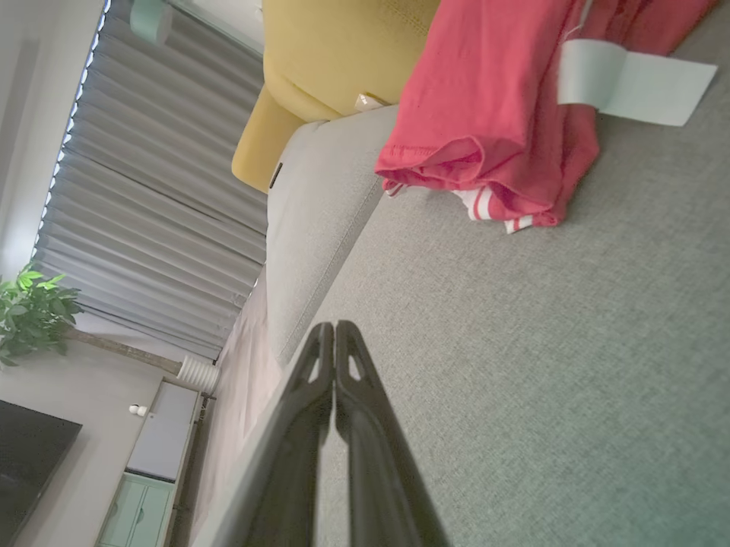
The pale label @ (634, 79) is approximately 2.6cm in width.
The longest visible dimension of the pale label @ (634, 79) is 5.5cm.
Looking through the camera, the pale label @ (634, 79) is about 15.1cm away.
